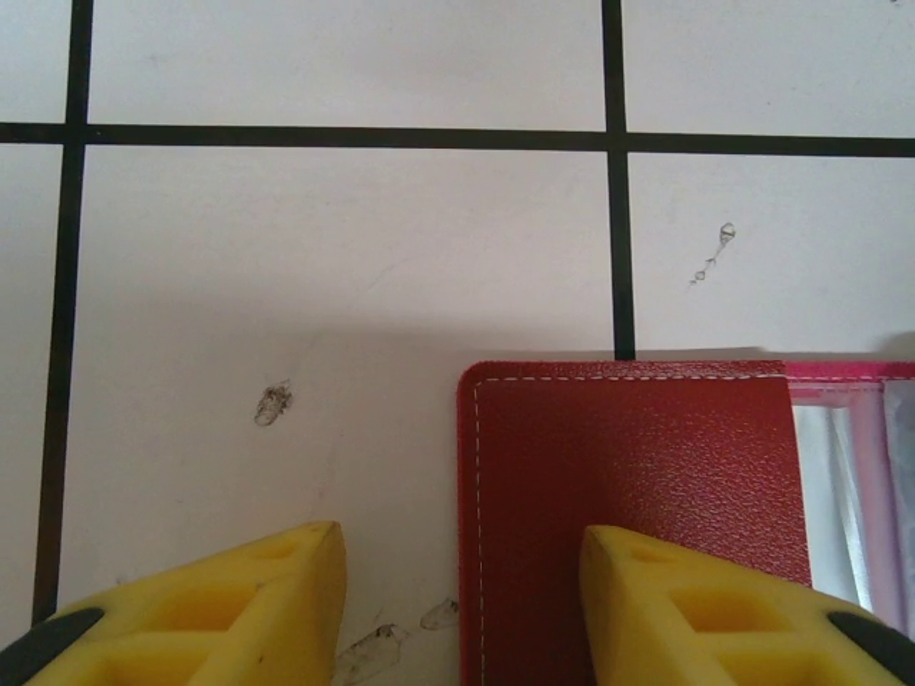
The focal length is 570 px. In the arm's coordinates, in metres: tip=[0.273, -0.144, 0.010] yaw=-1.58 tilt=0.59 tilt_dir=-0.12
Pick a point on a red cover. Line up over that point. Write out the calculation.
Red cover: at (672, 450)
Going straight down, the gripper lands at: (463, 552)
Error right in the image: about 0.036 m
Error up in the image: about 0.017 m
Image right, in the arm's axes = (cos(yaw), sin(yaw)) = (cos(-1.58), sin(-1.58)) = (-0.009, -1.000)
Image up, in the arm's axes = (-sin(yaw), cos(yaw)) = (1.000, -0.009)
Move = error right * image right + error up * image up = 0.036 * (-0.009, -1.000) + 0.017 * (1.000, -0.009) = (0.017, -0.036) m
Goal = tip + move = (0.273, -0.144) + (0.017, -0.036) = (0.290, -0.180) m
Distance to move = sqrt(0.017^2 + (-0.036)^2) = 0.040 m
Already lined up (within 0.02 m)? 0.040 >= 0.02, so no
